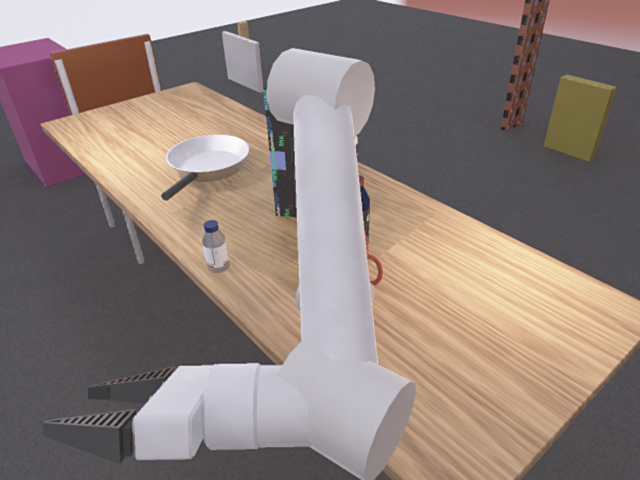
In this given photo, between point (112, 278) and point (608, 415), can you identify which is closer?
point (608, 415)

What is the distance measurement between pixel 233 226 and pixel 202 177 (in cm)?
24.5

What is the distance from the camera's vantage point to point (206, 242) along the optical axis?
106.8 cm

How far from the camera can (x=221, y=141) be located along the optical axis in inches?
62.46

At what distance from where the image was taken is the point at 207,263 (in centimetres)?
110.8

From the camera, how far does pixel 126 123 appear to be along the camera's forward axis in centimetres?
179.6

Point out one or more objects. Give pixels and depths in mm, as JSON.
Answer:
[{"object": "pan", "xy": [205, 159], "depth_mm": 1545}]

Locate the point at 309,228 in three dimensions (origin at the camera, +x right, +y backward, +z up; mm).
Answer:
(-10, -489, 11)

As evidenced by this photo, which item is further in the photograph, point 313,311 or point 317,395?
point 313,311

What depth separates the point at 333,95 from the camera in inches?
21.45

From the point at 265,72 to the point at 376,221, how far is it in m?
3.513

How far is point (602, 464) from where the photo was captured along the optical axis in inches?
58.16

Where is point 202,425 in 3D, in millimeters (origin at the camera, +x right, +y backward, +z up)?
(-94, -407, -148)

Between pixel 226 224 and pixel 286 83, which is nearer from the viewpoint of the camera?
pixel 286 83

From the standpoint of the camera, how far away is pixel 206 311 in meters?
2.041

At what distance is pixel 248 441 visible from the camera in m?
0.411

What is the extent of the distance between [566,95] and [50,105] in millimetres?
2837

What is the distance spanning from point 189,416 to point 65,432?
0.325ft
